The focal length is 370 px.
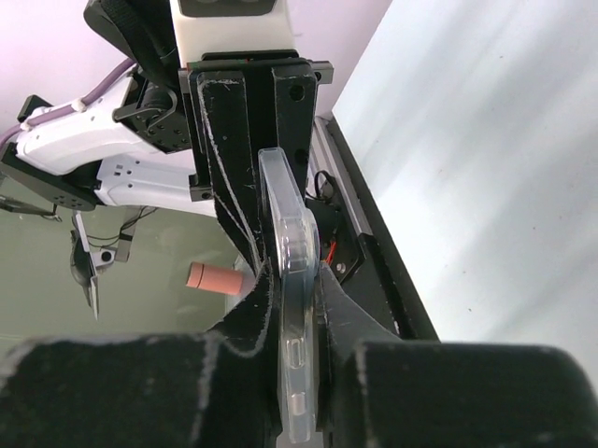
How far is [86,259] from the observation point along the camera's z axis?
71.4cm

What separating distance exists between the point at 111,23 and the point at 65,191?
0.278 meters

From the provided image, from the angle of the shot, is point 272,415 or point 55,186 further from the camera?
point 55,186

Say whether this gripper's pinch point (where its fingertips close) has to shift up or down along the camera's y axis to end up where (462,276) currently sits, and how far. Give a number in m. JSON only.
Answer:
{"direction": "down", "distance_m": 0.030}

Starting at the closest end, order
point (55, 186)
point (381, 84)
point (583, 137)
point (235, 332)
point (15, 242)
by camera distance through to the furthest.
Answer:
point (235, 332)
point (583, 137)
point (55, 186)
point (381, 84)
point (15, 242)

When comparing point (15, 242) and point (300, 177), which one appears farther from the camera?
point (15, 242)

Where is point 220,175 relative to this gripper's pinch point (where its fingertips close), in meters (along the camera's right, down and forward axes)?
(-0.046, -0.046, 0.061)

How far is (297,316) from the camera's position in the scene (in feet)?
0.391

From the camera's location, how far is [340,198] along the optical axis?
575 millimetres

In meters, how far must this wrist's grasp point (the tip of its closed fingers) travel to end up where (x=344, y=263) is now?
0.364

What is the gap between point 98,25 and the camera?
0.230 metres

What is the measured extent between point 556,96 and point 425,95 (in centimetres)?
18.1

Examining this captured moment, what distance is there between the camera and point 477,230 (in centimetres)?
33.2

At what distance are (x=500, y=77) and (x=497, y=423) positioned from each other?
404 millimetres

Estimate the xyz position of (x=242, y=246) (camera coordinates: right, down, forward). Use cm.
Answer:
(-3.7, 1.3, 22.6)

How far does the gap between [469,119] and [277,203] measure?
32.5 cm

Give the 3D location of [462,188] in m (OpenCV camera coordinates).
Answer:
(0.159, -0.038, 0.363)

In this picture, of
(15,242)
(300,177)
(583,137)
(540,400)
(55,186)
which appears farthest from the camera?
(15,242)

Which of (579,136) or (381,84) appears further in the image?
(381,84)

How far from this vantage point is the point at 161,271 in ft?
3.728

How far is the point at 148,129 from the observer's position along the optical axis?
0.993 ft

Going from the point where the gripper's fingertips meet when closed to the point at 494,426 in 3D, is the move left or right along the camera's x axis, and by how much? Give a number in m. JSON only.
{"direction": "right", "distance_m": 0.017}

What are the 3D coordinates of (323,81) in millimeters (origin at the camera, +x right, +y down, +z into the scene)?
(11, -81, 203)

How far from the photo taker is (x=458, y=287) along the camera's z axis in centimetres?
33.5

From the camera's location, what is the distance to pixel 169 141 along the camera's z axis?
31.1cm

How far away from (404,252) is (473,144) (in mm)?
136

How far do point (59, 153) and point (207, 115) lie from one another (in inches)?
11.62
